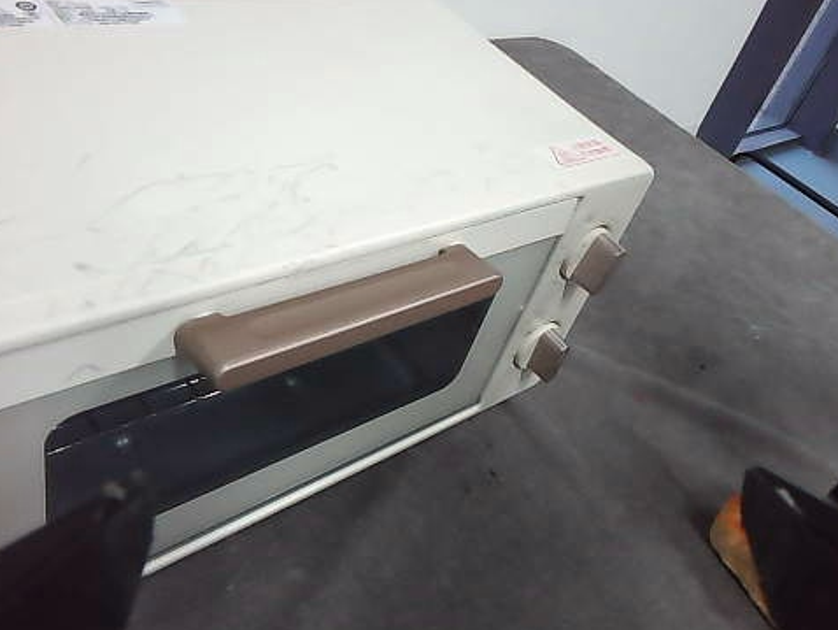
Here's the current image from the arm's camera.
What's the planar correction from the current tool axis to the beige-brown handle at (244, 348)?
69 millimetres to the left and 35 millimetres down
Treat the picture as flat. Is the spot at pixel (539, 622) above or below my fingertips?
below
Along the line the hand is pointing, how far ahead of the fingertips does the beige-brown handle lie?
138 millimetres
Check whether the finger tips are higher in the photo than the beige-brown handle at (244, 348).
no
